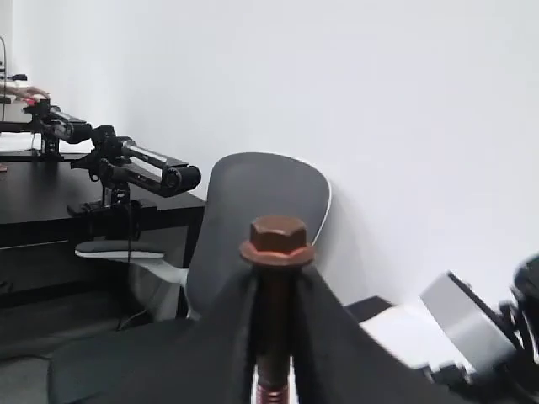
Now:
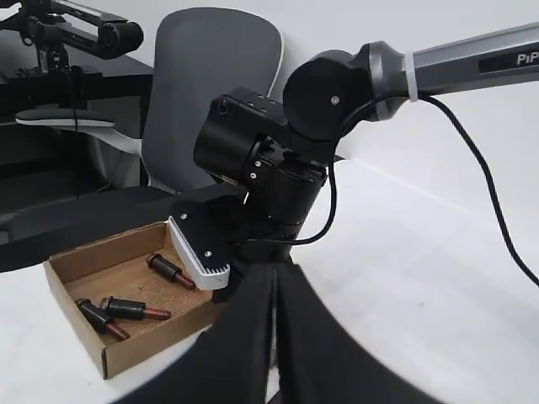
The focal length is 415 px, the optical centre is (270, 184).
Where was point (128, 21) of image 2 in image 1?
[188, 165]
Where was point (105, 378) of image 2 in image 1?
out of view
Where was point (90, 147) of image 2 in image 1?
[130, 271]
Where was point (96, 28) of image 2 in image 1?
[160, 170]
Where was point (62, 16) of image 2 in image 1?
[130, 158]
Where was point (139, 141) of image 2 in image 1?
[184, 272]
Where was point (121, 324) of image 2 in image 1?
out of view
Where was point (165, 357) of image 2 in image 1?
out of view
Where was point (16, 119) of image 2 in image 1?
[75, 251]
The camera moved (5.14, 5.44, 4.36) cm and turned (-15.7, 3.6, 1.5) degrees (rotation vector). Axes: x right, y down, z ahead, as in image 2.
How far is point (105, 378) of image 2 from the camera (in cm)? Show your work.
Same point in image 1: out of view, so can't triangulate
Depth ~ 38.1 cm
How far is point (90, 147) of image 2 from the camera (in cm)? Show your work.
Same point in image 1: (130, 271)
Lens distortion: small
Corrected for the turn = (130, 271) rotated by (15.7, -3.6, -1.5) degrees = (104, 161)
Shift in x = 104 - 90 = 14 px
Pixels from centre = 104 - 270 = -166 px
Depth = (focal length * move right - pixels from centre * move ahead) / shift = (415 * 5.14 - (-166) * 4.36) / 14 = (2133.1 - (-723.76)) / 14 = 2856.86 / 14 = 204.1 cm
